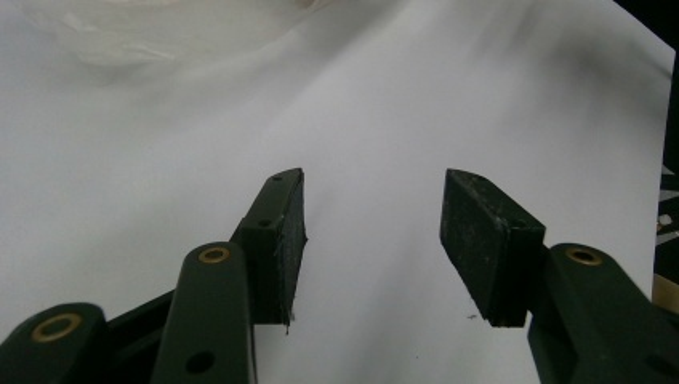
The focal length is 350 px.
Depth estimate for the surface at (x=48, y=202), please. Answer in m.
Looks like 0.122 m.
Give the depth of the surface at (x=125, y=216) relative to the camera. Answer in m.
I'd estimate 0.129 m.
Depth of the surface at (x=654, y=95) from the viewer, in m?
0.291 m.
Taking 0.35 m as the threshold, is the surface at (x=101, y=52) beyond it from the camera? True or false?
False.
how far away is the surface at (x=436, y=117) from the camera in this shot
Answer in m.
Looks like 0.200 m.
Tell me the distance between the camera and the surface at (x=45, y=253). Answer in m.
0.117 m or so.
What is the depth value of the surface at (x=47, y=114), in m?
The depth is 0.133 m.
